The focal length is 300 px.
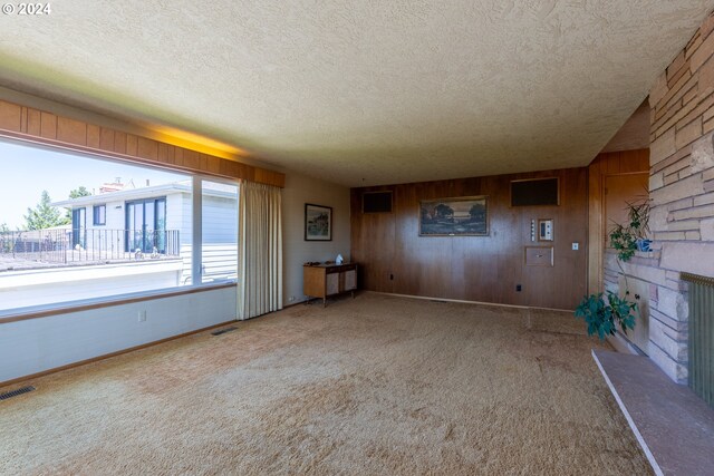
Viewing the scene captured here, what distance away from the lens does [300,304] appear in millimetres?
5570

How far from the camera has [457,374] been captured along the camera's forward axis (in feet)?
9.20

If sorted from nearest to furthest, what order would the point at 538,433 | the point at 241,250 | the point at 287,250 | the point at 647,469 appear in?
the point at 647,469 < the point at 538,433 < the point at 241,250 < the point at 287,250

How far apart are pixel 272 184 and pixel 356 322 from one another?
8.46ft

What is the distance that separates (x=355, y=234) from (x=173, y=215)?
4.03 m

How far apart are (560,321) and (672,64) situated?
354 cm

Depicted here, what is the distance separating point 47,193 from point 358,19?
10.8 feet

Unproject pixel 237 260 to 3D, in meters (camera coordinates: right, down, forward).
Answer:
(-1.79, 0.33, 4.54)

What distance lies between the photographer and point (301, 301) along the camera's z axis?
18.8 feet

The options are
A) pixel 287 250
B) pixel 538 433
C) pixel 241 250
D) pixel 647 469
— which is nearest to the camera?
pixel 647 469

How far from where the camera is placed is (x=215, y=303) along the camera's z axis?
425cm

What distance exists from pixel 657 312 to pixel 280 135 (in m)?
3.93

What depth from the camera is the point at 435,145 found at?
13.2 ft

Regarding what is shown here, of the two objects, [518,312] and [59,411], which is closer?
[59,411]

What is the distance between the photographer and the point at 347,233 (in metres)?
7.18

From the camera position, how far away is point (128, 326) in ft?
10.9

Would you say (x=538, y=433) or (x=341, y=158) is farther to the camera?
(x=341, y=158)

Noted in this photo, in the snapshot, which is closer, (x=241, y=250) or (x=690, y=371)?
(x=690, y=371)

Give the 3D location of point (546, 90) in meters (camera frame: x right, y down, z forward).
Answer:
(1.56, -1.22, 2.51)

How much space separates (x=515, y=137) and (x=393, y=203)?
335 centimetres

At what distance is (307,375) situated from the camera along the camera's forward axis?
278cm

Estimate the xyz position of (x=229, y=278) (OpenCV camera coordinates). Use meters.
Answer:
(-1.91, 0.60, 4.54)

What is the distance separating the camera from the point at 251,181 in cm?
464
